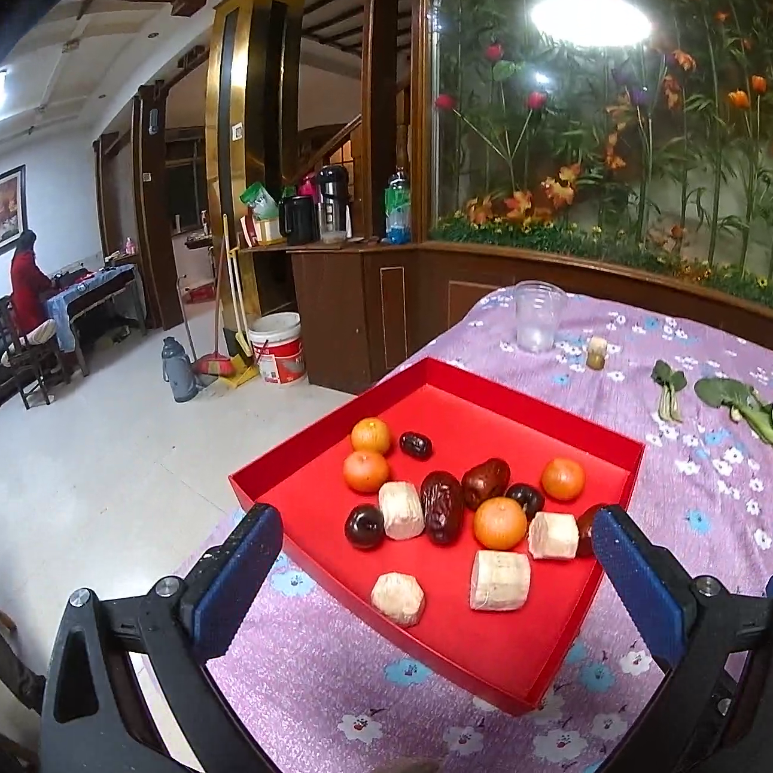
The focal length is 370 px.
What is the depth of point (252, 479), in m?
0.240
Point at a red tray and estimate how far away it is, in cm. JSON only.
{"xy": [507, 658], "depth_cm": 16.4}
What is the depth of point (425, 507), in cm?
23.5
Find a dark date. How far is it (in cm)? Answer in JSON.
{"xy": [440, 490], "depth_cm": 23.6}
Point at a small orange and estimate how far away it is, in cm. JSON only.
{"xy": [500, 523], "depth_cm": 21.8}
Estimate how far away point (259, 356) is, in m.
1.813
